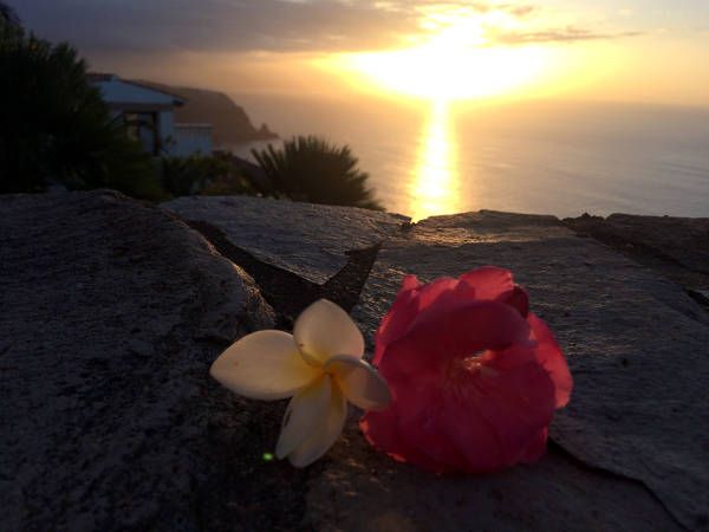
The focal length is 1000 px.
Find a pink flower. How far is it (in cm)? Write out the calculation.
Location: (467, 375)
Opposite edges: (457, 469), (479, 268)
Apparent size = √((479 − 457)² + (469 − 268)²) = 202 px
Actual size ≈ 7.9 cm
Distance from the camera = focal length × actual size ÷ apparent size = 1000 × 7.9 ÷ 202 = 39.1 cm
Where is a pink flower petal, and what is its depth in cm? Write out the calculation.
Location: (451, 338)
Opposite edges: (379, 363), (519, 315)
Apparent size = √((519 − 379)² + (363 − 315)²) = 148 px
Actual size ≈ 5.6 cm
Distance from the camera = focal length × actual size ÷ apparent size = 1000 × 5.6 ÷ 148 = 37.8 cm
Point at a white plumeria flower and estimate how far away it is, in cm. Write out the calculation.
Location: (306, 377)
Opposite edges: (223, 354), (389, 401)
Apparent size = √((389 − 223)² + (401 − 354)²) = 173 px
Actual size ≈ 6.8 cm
Distance from the camera = focal length × actual size ÷ apparent size = 1000 × 6.8 ÷ 173 = 39.3 cm
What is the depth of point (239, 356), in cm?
40.3
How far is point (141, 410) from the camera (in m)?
0.42
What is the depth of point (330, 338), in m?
0.39
